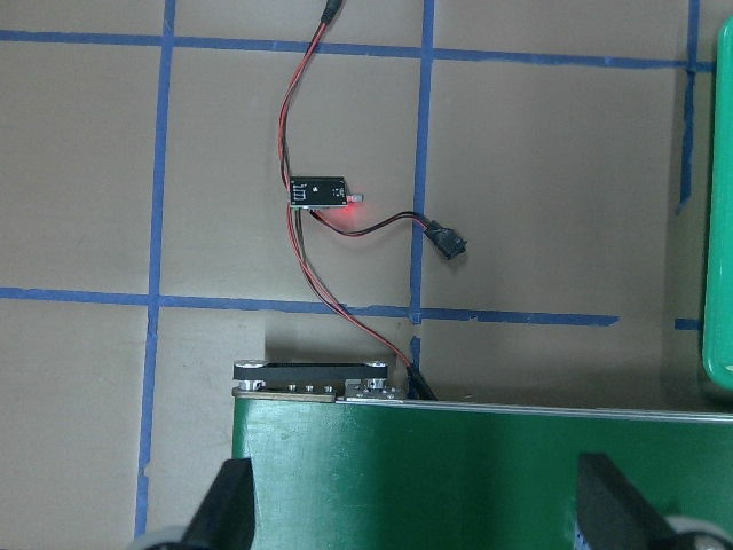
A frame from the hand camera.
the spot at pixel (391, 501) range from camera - 40.8 cm
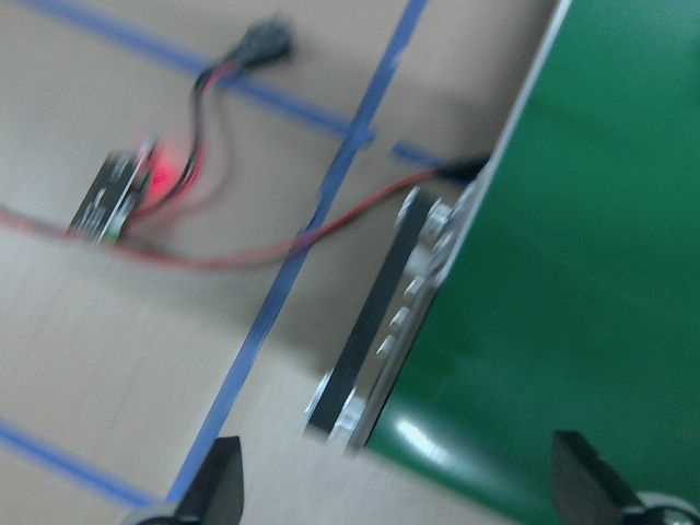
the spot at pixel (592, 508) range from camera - 12.0 cm
